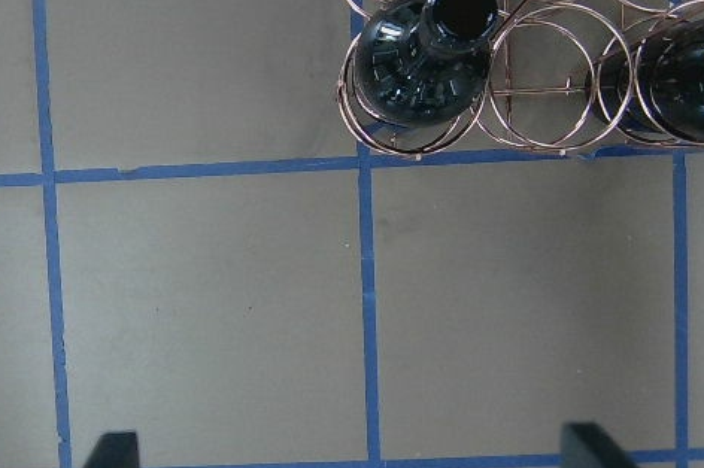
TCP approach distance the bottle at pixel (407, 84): 19.7 centimeters
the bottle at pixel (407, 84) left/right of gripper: Right
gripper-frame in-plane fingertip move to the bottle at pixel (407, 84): 4.5 centimeters to the right, 9.3 centimeters up
